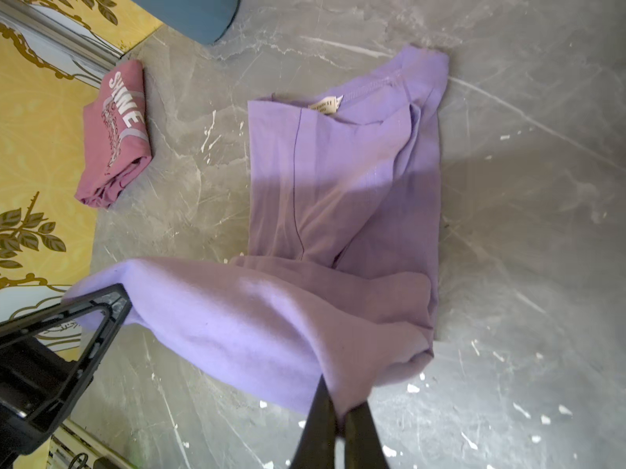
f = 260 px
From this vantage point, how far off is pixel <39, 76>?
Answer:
Somewhere near 22 in.
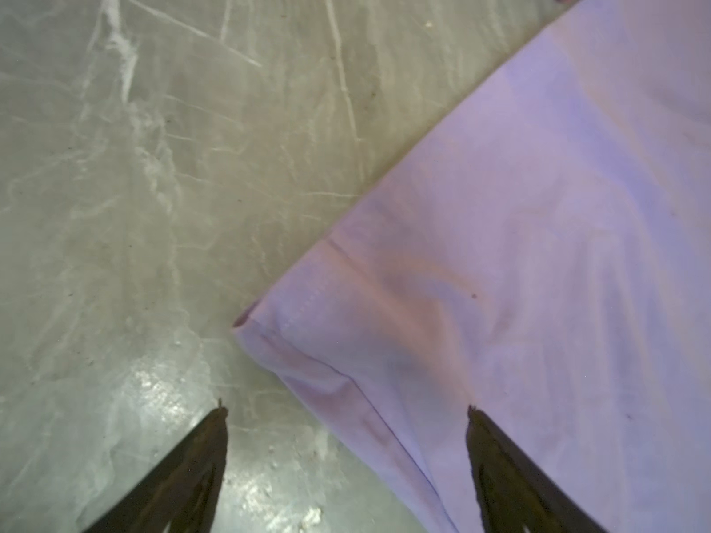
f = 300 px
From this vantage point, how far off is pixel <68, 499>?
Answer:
Somewhere near 5 in.
